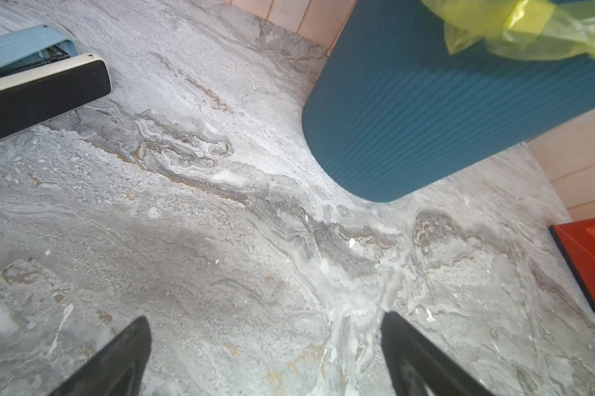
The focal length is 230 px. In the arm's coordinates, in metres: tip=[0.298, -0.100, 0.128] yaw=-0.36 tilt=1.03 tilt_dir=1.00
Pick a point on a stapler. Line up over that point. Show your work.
Stapler: pixel (13, 80)
Spot straight below the gripper: (214, 335)
Gap right in the picture ≈ -0.178 m
Gap up in the picture ≈ 0.161 m
Picture right, in the arm's axes = (cos(yaw), sin(yaw)) = (cos(-0.36), sin(-0.36)) = (0.936, -0.352)
Picture up, in the arm's axes = (-sin(yaw), cos(yaw)) = (0.352, 0.936)
Move = gap right × picture right + gap up × picture up = -0.178 × (0.936, -0.352) + 0.161 × (0.352, 0.936) = (-0.110, 0.213) m
Target = tip + move = (0.298, -0.100) + (-0.110, 0.213) = (0.188, 0.113) m
Distance to move = √((-0.110)² + 0.213²) = 0.240 m
Already lined up (within 0.02 m)? 0.240 ≥ 0.02, so no
